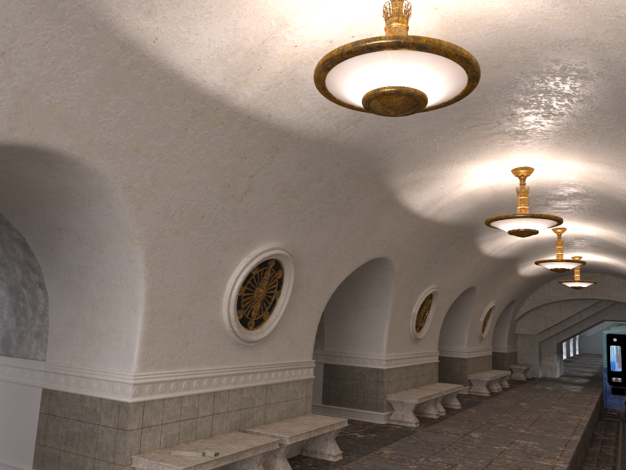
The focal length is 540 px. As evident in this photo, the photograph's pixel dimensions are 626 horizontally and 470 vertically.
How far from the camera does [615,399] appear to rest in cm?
1567

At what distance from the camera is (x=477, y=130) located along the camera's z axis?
20.1ft

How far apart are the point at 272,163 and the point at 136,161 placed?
1.47 meters

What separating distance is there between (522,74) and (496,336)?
17.4 metres

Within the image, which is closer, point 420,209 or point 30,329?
point 30,329

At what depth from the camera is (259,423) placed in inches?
258

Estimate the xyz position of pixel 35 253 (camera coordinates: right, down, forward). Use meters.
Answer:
(-2.80, 0.19, 5.48)

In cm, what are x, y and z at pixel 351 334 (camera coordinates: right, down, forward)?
(75, 191, 1045)

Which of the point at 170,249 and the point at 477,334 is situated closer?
the point at 170,249

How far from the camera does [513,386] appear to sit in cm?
1772

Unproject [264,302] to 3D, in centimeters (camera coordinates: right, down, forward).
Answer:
(-62, 85, 689)

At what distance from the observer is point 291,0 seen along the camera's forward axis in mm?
3660

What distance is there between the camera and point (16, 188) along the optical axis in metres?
4.68

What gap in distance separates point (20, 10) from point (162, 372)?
3380 millimetres

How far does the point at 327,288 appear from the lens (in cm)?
777

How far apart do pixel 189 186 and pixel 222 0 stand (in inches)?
70.3

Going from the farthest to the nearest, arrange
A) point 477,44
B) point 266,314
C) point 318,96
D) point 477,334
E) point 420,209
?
point 477,334 → point 420,209 → point 266,314 → point 318,96 → point 477,44

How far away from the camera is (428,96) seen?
3247mm

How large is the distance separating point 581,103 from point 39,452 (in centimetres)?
621

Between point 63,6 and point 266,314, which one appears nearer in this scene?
point 63,6

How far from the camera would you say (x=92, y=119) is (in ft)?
12.4

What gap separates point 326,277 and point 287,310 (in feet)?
2.87

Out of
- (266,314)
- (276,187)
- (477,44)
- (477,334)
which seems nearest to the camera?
(477,44)
